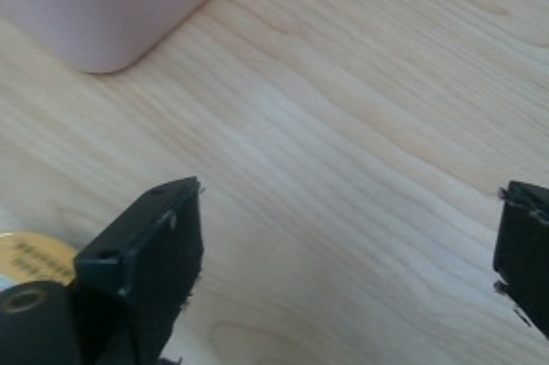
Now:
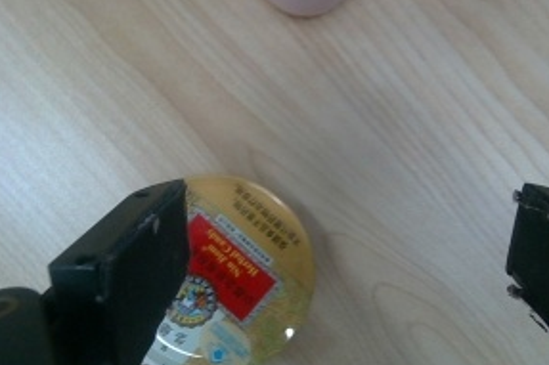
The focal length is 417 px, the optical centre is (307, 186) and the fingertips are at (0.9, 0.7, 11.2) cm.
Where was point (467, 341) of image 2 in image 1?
out of view
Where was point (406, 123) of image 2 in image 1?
[224, 154]
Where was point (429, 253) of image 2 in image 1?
[270, 281]
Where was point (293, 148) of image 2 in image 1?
[106, 198]
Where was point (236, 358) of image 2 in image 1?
out of view
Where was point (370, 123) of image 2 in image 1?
[187, 160]
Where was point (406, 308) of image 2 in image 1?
[251, 346]
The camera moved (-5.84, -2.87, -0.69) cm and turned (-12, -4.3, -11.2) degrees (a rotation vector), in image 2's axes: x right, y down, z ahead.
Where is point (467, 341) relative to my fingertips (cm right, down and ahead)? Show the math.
In image 1: out of view, so can't triangulate
Estimated depth ≈ 17.5 cm
Right of the camera = (x - centre x) * depth / focal length = (467 - 307) * 17.5 / 417 = 6.7 cm
Down from the camera = (y - centre y) * depth / focal length = (341 - 186) * 17.5 / 417 = 6.5 cm
From the fingertips = (right, down, depth) - fingertips = (6.7, 6.5, 17.5) - (0.9, 0.7, 11.2) = (5.8, 5.8, 6.3) cm
Between the fingers? no
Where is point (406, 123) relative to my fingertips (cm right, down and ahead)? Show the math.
In image 1: (224, 154)
Lens distortion: small
Without the rotation = (224, 154) rotated by (12, 4.3, 11.2) degrees = (270, 52)
Parallax in x = 270 - 406 = -136 px
Pixels from centre = 270 - 307 = -37 px
Depth = (focal length * move right - pixels from centre * move ahead) / parallax = (417 * (-5.84) - (-37) * (-0.69)) / (-136) = (-2435.28 - 25.53) / (-136) = -2460.81 / (-136) = 18.1 cm
Right of the camera = (x - centre x) * depth / focal length = (406 - 307) * 18.1 / 417 = 4.3 cm
Down from the camera = (y - centre y) * depth / focal length = (123 - 186) * 18.1 / 417 = -2.7 cm
From the fingertips = (right, down, depth) - fingertips = (4.3, -2.7, 18.1) - (0.9, 0.7, 11.2) = (3.4, -3.4, 6.9) cm
Between the fingers? no
